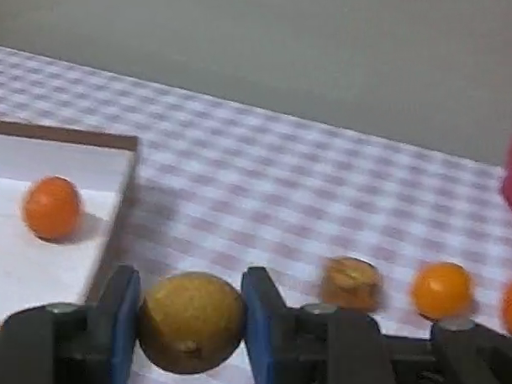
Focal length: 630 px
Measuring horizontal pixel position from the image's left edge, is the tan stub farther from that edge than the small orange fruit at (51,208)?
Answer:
yes
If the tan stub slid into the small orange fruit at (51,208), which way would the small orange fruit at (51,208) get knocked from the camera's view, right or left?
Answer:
left
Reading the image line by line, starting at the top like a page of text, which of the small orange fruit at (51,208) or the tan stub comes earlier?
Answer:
the small orange fruit
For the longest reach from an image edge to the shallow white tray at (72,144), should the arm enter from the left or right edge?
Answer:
right
